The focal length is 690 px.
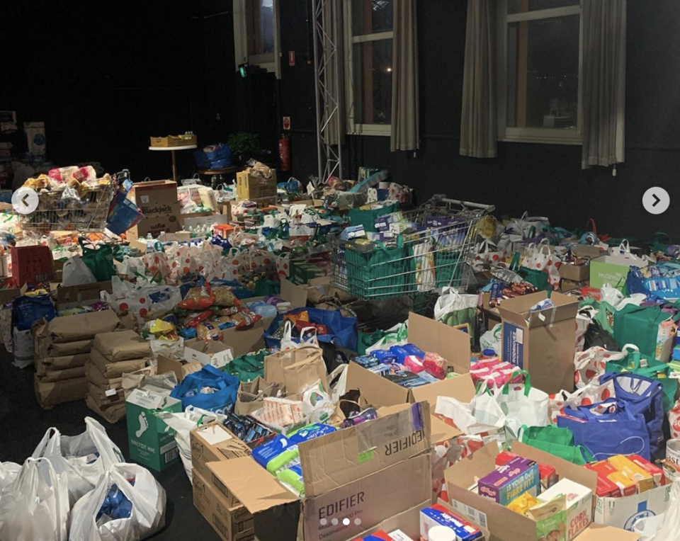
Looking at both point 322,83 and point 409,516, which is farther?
point 322,83

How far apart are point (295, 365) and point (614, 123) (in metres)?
3.69

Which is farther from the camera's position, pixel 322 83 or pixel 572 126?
pixel 322 83

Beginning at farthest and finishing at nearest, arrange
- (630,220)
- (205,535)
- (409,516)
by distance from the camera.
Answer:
(630,220)
(205,535)
(409,516)

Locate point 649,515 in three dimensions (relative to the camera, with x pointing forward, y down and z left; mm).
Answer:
(2334, 822, -1041)

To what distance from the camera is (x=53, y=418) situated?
3.76 meters

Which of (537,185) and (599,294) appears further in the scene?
(537,185)

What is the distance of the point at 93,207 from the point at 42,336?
2324mm

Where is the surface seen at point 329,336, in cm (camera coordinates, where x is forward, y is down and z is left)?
(397, 37, 6)

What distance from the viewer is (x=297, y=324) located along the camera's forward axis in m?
4.07

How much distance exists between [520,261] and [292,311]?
1854 mm

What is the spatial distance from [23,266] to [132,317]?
1.53 metres

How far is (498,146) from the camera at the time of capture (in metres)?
6.82

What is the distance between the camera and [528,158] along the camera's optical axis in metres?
6.53

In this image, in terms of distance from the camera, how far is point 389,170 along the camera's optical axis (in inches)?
325

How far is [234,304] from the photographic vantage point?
4.45 m

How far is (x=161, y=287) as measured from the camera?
183 inches

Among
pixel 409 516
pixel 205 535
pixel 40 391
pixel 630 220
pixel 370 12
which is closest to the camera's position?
pixel 409 516

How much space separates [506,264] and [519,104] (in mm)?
2353

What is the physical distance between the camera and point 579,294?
4.50 metres

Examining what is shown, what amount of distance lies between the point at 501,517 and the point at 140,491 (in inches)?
53.6

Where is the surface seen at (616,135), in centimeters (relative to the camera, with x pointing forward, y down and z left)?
(558, -108, -222)

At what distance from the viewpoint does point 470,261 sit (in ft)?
16.0
